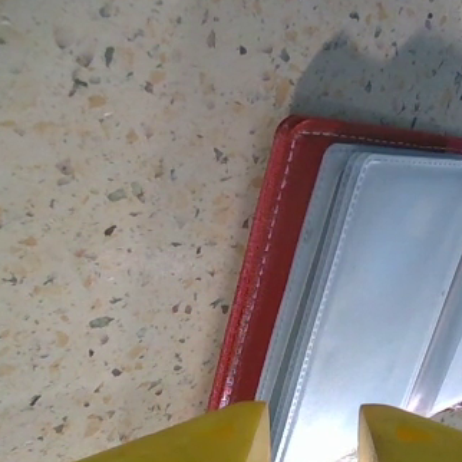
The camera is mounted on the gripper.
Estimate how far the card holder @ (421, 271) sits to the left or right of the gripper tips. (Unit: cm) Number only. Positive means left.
-3.0
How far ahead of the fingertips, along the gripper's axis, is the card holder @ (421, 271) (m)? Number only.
0.068
